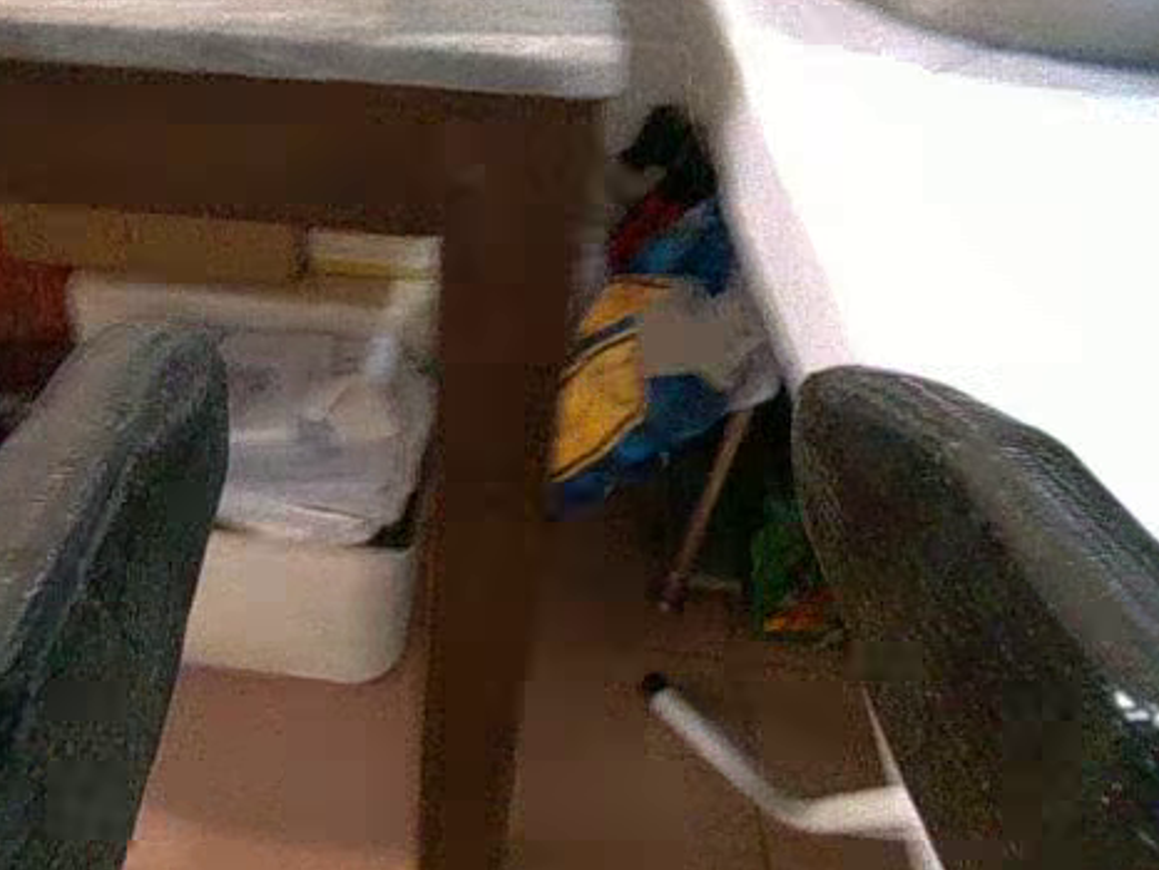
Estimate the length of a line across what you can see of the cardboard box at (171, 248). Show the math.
True size ≈ 29.6 cm
Edges: (4, 234), (304, 260)
Size in pixels = √((304 − 4)² + (260 − 234)²) = 301 px
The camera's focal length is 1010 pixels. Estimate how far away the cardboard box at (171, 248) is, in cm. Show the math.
Depth = focal length × true size ÷ size in pixels = 1010 × 29.6 ÷ 301 = 99.3 cm
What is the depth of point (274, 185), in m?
0.419
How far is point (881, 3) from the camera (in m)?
0.424
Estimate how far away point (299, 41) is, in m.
0.356
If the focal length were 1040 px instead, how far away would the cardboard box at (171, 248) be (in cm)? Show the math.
Depth = focal length × true size ÷ size in pixels = 1040 × 29.6 ÷ 301 = 102.3 cm
